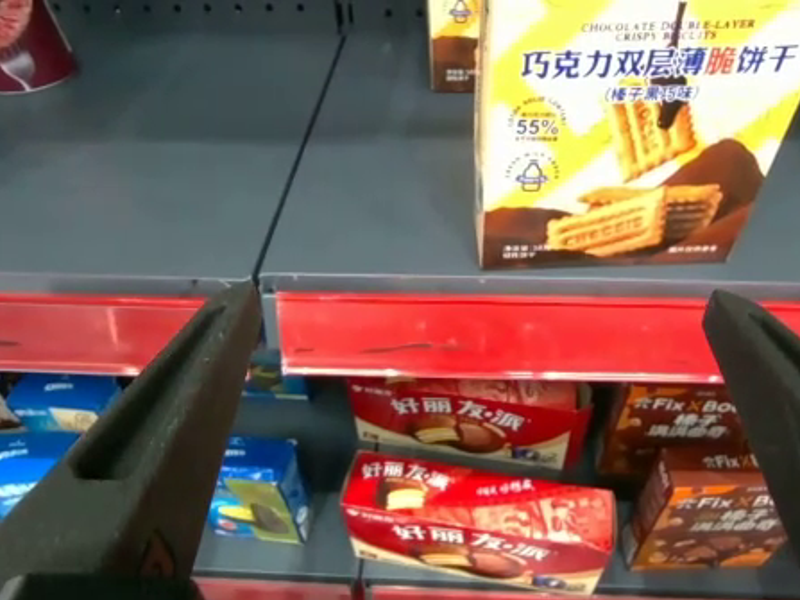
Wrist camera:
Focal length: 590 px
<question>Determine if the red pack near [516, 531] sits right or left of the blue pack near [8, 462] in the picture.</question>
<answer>right</answer>
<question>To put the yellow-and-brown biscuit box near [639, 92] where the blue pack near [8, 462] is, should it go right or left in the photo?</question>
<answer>left</answer>
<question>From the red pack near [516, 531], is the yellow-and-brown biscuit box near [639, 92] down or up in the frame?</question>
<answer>up</answer>
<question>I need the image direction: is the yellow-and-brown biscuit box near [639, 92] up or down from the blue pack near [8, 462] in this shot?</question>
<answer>up</answer>
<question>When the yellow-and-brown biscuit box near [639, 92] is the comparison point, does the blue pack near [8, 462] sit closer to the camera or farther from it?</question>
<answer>farther</answer>
